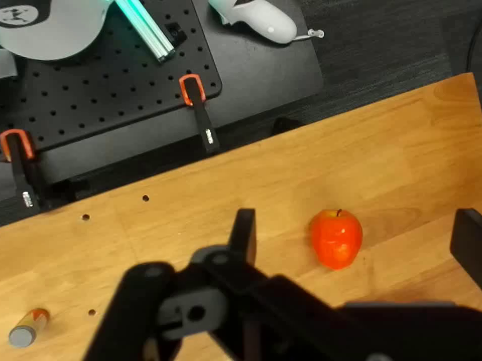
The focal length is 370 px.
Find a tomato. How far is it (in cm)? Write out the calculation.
Location: (337, 241)
Endpoints: (335, 209), (335, 269)
Size in pixels = 269 - 209 = 60 px
Physical size ≈ 8.7 cm
Depth = focal length · physical size / size in pixels = 370 · 8.7 / 60 = 53.6 cm
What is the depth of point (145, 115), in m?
0.495
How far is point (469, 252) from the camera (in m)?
0.147
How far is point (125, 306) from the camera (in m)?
0.092
